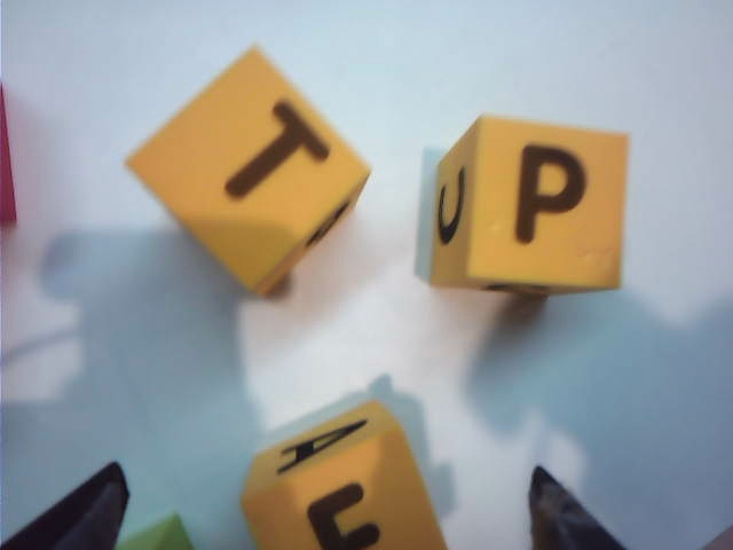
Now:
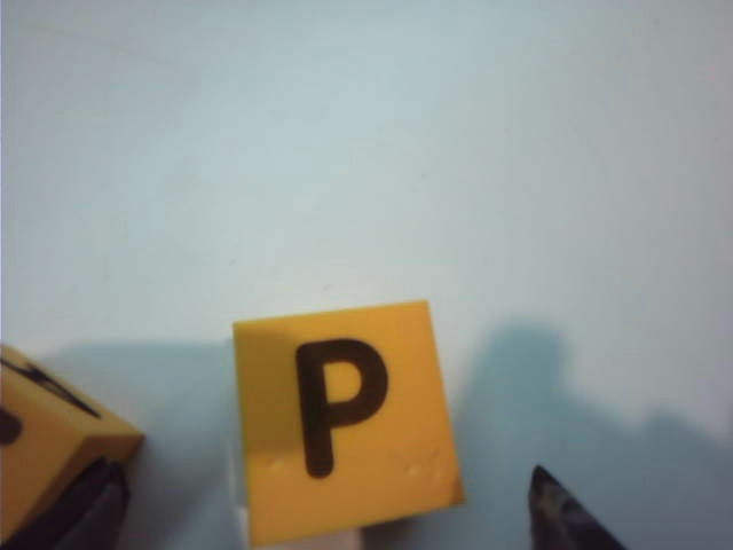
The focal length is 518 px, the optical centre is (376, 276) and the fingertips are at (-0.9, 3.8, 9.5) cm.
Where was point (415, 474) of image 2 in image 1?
[588, 260]
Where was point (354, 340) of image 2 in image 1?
[568, 152]
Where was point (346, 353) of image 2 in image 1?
[560, 160]
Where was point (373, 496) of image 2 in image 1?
[556, 266]
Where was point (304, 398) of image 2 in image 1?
[522, 184]
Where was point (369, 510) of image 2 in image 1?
[551, 275]
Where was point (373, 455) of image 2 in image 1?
[563, 239]
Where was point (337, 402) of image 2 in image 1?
[544, 195]
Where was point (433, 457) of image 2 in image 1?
[605, 252]
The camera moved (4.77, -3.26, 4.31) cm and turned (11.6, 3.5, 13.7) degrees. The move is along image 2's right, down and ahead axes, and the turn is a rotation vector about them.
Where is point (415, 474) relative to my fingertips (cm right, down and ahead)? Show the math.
Same point in image 1: (588, 260)
Lens distortion: small
Corrected for the turn = (588, 260) rotated by (-11.6, -3.5, -13.7) degrees = (556, 318)
Shift in y = 318 − 474 = -156 px
Pixels from centre = 318 − 276 = 42 px
Depth = (focal length × move down − pixels from centre × move ahead) ÷ shift = (518 × (-3.26) − 42 × 4.31) ÷ (-156) = (-1688.68 − 181.02) ÷ (-156) = -1869.7 ÷ (-156) = 12.0 cm
Right of the camera = (x − centre x) × depth ÷ focal length = (415 − 376) × 12.0 ÷ 518 = 0.9 cm
Down from the camera = (y − centre y) × depth ÷ focal length = (474 − 276) × 12.0 ÷ 518 = 4.6 cm
From the fingertips = (right, down, depth) − fingertips = (0.9, 4.6, 12.0) − (-0.9, 3.8, 9.5) = (1.8, 0.8, 2.5) cm
Between the fingers? no
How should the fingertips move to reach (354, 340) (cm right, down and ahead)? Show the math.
Same point in image 1: (568, 152)
Lens distortion: small
Corrected for the turn = (568, 152) rotated by (-11.6, -3.5, -13.7) degrees = (506, 224)
Shift in x = 506 − 354 = 152 px
Pixels from centre = 506 − 376 = 130 px
Depth = (focal length × move right − pixels from centre × move ahead) ÷ shift = (518 × 4.77 − 130 × 4.31) ÷ 152 = (2470.86 − 560.3) ÷ 152 = 1910.56 ÷ 152 = 12.6 cm
Right of the camera = (x − centre x) × depth ÷ focal length = (354 − 376) × 12.6 ÷ 518 = -0.5 cm
Down from the camera = (y − centre y) × depth ÷ focal length = (340 − 276) × 12.6 ÷ 518 = 1.6 cm
From the fingertips = (right, down, depth) − fingertips = (-0.5, 1.6, 12.6) − (-0.9, 3.8, 9.5) = (0.4, -2.2, 3.1) cm
Between the fingers? no
